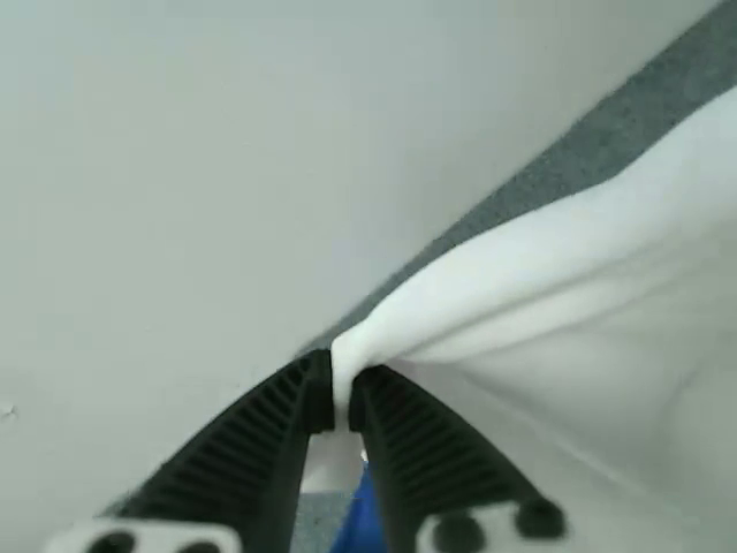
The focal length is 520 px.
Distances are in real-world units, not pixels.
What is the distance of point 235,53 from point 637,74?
16.48 inches

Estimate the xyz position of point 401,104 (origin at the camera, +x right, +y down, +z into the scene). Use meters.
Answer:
(0.033, -0.165, 0.496)

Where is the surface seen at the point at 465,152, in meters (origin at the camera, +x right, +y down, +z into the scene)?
(0.105, -0.133, 0.552)

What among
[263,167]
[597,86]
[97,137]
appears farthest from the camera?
[597,86]

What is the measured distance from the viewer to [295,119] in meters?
0.47

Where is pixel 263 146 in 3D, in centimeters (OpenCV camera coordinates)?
(-9.4, -11.8, 47.0)

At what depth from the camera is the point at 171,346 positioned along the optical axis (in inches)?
22.08

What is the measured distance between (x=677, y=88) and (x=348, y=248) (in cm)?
36.7

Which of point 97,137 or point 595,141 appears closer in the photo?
point 97,137

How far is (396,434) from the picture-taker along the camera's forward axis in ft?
0.33

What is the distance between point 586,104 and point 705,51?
0.387 feet

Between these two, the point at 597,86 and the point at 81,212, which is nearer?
the point at 81,212

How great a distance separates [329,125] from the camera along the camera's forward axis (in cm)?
48.1

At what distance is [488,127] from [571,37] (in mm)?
114

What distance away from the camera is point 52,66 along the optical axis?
0.38 metres

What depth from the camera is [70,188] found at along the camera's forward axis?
0.43 metres

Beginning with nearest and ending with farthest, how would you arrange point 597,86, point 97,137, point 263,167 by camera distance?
point 97,137 < point 263,167 < point 597,86

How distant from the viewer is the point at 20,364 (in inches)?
20.06

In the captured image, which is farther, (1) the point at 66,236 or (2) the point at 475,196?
(2) the point at 475,196

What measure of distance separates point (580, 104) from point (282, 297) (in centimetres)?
38.7

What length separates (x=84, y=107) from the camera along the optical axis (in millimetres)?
401

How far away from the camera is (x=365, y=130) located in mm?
498

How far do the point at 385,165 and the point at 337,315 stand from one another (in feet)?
0.62
